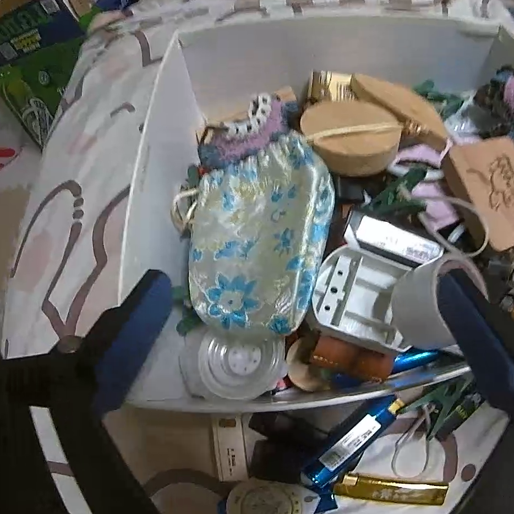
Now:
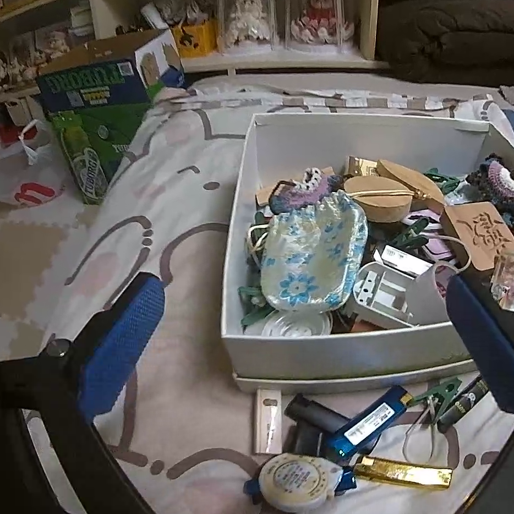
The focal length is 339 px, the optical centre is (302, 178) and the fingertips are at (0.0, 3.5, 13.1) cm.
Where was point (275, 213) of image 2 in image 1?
[206, 169]
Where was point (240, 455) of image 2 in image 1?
[208, 476]
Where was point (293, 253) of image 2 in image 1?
[226, 241]
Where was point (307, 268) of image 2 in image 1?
[246, 265]
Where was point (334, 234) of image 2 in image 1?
[283, 206]
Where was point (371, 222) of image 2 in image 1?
[342, 177]
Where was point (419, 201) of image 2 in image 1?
[410, 138]
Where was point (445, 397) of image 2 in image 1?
[444, 403]
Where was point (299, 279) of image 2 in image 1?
[234, 286]
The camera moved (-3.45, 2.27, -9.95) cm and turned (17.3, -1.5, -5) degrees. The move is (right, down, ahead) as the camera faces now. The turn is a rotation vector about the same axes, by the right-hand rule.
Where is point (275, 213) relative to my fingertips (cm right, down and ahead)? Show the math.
Match in image 1: (206, 169)
Lens distortion: small
Without the rotation = (206, 169) rotated by (-17.3, 1.5, 5) degrees = (209, 265)
Disparity in x = 209 - 275 = -66 px
Pixels from centre = 209 - 302 = -93 px
Depth = (focal length * move right - pixels from centre * move ahead) / disparity = (339 * (-3.45) - (-93) * (-9.95)) / (-66) = (-1169.55 - 925.35) / (-66) = -2094.9 / (-66) = 31.7 cm
Right of the camera = (x - centre x) * depth / focal length = (275 - 302) * 31.7 / 339 = -2.5 cm
Down from the camera = (y - centre y) * depth / focal length = (213 - 178) * 31.7 / 339 = 3.3 cm
Offset = (right, down, depth) - fingertips = (-2.5, 3.3, 31.7) - (0.0, 3.5, 13.1) = (-2.5, -0.2, 18.6) cm
If I closed now, would that point be between the fingertips? no
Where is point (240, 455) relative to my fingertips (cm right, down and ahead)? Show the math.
Match in image 1: (208, 476)
Lens distortion: too large to triangulate
Estimated depth ~ 19.3 cm
Right of the camera ~ -4.8 cm
Down from the camera ~ 21.4 cm
Offset = (right, down, depth) - fingertips = (-4.8, 21.4, 19.3) - (0.0, 3.5, 13.1) = (-4.8, 17.9, 6.2) cm
If I closed now, would that point be between the fingertips? no
